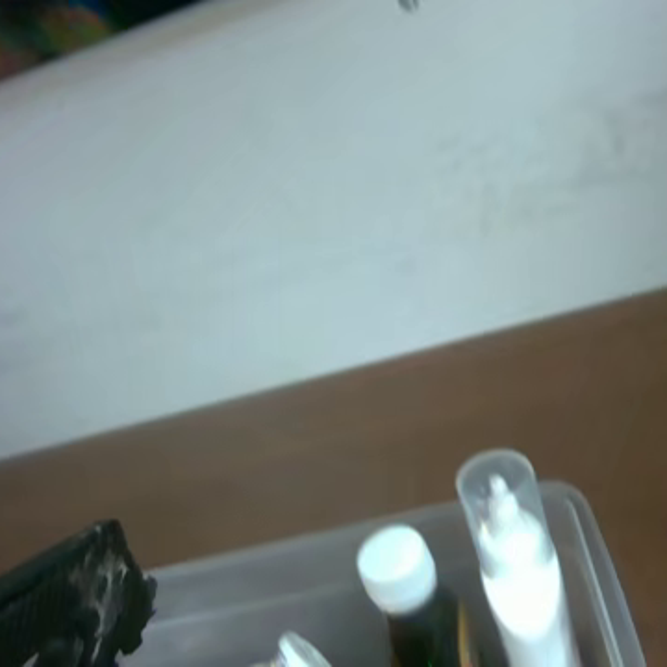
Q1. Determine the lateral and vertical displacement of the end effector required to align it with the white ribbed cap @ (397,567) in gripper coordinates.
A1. left by 0.9 cm / down by 11.7 cm

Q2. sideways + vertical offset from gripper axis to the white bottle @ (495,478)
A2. right by 2.8 cm / down by 7.3 cm

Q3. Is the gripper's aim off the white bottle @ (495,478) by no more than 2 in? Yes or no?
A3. no

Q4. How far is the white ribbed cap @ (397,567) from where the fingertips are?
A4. 16.0 cm

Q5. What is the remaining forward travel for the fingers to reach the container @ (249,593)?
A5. 15.6 cm

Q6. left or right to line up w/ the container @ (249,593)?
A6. left

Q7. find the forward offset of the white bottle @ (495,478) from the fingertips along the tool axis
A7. 11.1 cm

